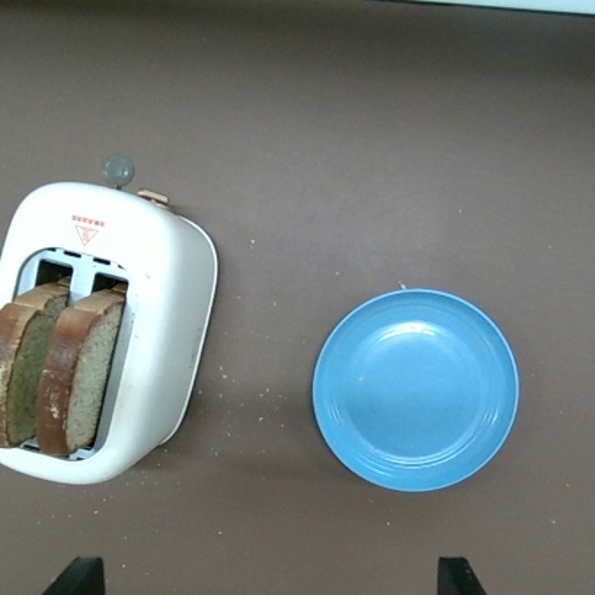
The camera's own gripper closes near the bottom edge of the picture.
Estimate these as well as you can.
In the wrist view, the vertical jog that puts the tool tip in line with the white toaster at pixel [102, 236] is 12.6 centimetres up.
Measured sideways from the fingers, the position of the blue plate at pixel [415, 377] is 11.5 centimetres to the right.
Along where the gripper points, the separation between its tips and the white toaster at pixel [102, 236] is 24.7 centimetres.
Ignoring sideways offset, the blue plate at pixel [415, 377] is ahead of the fingertips along the approach axis by 39.9 centimetres.
The gripper's vertical error to the blue plate at pixel [415, 377], expressed in its own frame, is 0.5 centimetres up.
